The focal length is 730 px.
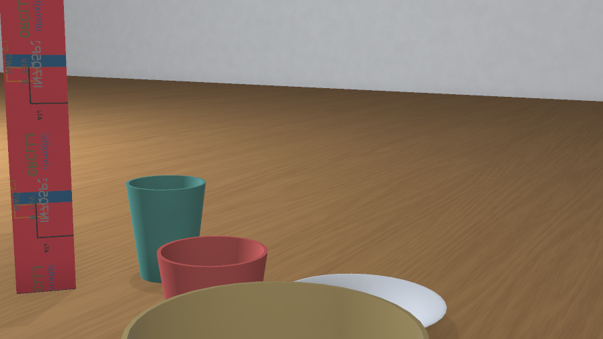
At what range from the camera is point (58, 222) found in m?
0.735

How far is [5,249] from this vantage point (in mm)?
886

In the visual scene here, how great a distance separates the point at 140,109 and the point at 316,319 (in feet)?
7.431

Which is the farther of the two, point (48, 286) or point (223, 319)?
point (48, 286)

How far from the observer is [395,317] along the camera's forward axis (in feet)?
1.472

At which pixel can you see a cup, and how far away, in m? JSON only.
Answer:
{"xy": [163, 215], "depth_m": 0.751}

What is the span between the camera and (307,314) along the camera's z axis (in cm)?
49.1

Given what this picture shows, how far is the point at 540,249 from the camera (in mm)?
919

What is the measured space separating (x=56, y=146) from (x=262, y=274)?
283 millimetres

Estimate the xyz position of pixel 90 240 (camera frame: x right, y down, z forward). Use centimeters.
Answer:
(-27.0, 9.1, 93.2)

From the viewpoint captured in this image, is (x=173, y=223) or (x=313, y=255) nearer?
(x=173, y=223)

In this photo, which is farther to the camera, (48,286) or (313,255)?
(313,255)

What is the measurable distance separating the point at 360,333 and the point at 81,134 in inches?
63.08

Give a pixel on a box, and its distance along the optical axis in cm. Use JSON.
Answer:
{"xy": [38, 144], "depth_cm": 71.6}

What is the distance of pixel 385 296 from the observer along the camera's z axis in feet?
2.347

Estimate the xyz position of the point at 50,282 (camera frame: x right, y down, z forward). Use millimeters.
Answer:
(-256, 115, 742)

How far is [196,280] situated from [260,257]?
0.053 meters

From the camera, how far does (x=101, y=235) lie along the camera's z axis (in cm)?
95.5

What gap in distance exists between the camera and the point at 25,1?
0.690 metres
